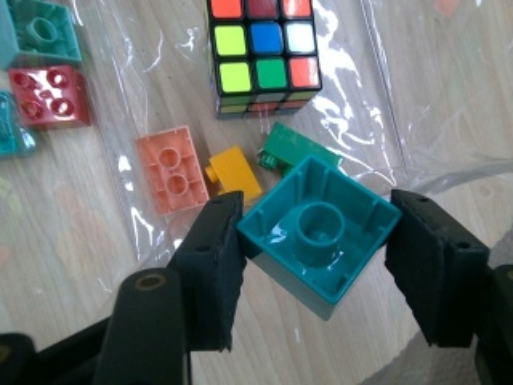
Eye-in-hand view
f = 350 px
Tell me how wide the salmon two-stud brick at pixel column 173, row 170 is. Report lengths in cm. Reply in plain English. A gripper closing on the salmon two-stud brick at pixel column 173, row 170 needs an opening of about 3.1cm.
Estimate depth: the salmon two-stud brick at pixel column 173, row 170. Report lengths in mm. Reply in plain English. Seen from the camera, the salmon two-stud brick at pixel column 173, row 170 lies at a depth of 203mm.
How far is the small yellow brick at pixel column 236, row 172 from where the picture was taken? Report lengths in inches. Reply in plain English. From the lens, the small yellow brick at pixel column 236, row 172 is about 7.9in away.
